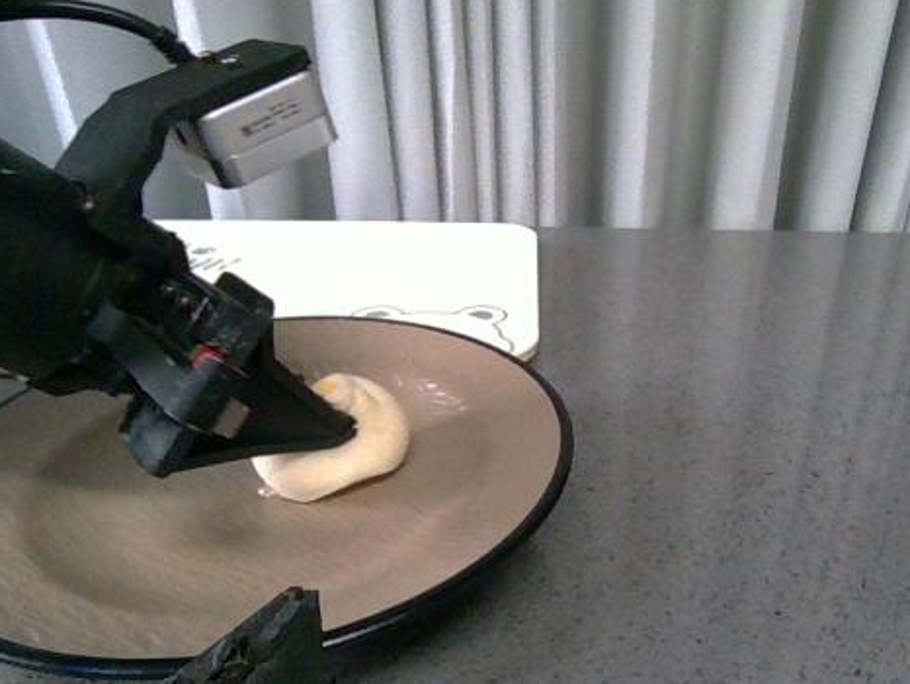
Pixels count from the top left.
Q: lateral offset of the round taupe-beige plate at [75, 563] from the end effector's fingertips. Reply in plain English.

The sideways correction needed to align the end effector with the round taupe-beige plate is 0.168 m to the left.

how far forward along the approach axis is the round taupe-beige plate relative to the finger tips
Reply in plain English.

In the gripper's forward direction, the gap from the tips to the round taupe-beige plate measures 0.125 m.

